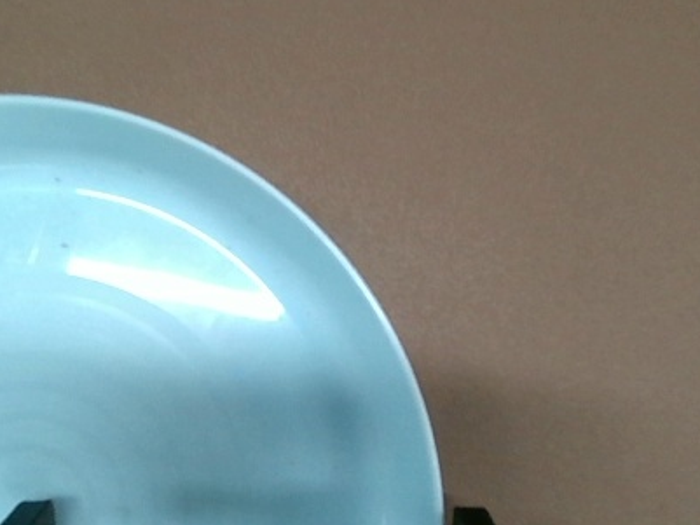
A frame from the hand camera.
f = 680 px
Find the plate. Give the pixel, then the depth in cm.
=> 93,363, 15.7cm
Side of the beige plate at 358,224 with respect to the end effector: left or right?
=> not in frame
